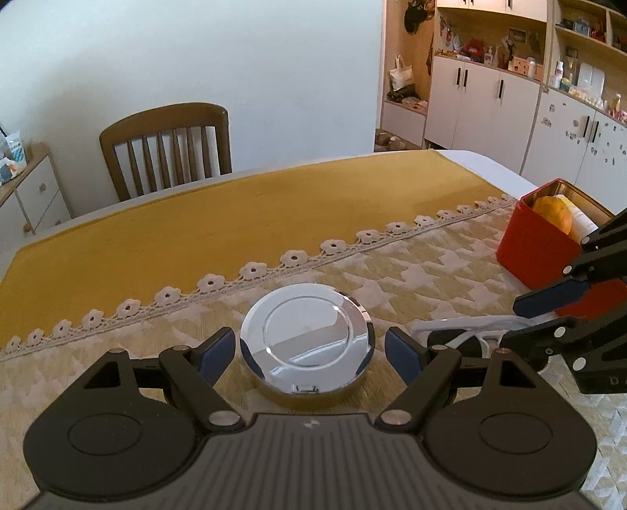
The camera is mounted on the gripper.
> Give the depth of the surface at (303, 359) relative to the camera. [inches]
about 5.7 inches
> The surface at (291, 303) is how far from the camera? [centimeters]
about 17.3 centimeters
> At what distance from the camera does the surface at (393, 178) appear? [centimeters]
about 35.5 centimeters
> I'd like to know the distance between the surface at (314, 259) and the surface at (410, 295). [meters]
about 0.081 meters
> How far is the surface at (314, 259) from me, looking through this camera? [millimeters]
about 236 millimeters
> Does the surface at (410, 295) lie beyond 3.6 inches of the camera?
yes
